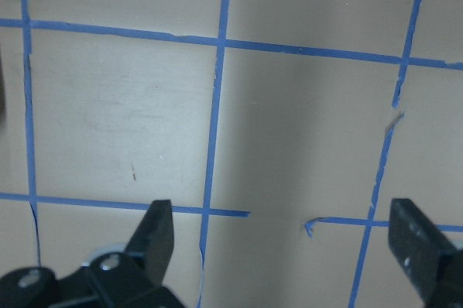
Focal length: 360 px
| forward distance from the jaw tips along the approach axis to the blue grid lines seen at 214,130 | 320 millimetres |
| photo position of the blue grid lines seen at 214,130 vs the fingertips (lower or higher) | higher |
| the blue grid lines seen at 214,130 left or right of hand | left |
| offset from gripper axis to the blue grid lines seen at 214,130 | 71 millimetres left; 40 millimetres down |
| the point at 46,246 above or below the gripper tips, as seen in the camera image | below |
